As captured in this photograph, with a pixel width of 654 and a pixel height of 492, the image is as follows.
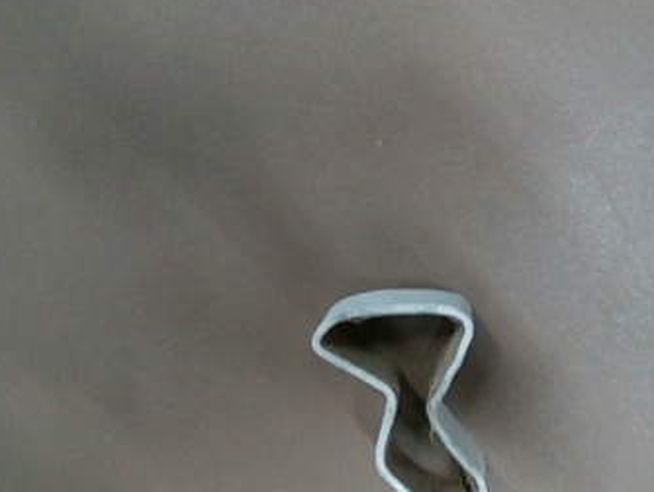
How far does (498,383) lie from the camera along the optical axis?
191 mm

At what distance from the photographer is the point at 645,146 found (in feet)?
0.59

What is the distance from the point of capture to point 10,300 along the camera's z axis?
0.21m

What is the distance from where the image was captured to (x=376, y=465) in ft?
0.65

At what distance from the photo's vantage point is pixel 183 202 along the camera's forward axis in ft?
0.66

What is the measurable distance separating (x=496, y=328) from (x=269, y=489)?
7.5 centimetres

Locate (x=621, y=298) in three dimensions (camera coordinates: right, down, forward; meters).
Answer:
(0.074, 0.013, 0.184)

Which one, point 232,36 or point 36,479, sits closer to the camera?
point 232,36

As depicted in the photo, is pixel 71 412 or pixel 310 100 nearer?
pixel 310 100

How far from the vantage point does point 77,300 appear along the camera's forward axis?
208mm

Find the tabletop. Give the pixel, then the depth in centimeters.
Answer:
(410, 404), 19.6 centimeters

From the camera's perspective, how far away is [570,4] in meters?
0.18

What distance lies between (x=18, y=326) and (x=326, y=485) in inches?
3.69

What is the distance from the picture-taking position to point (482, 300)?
0.19m

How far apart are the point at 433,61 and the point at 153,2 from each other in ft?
0.24

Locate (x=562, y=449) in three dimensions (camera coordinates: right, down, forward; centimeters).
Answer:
(6.1, 5.3, 19.0)

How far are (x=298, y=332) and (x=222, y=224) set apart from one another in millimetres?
34

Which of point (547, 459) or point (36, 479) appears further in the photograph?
point (36, 479)
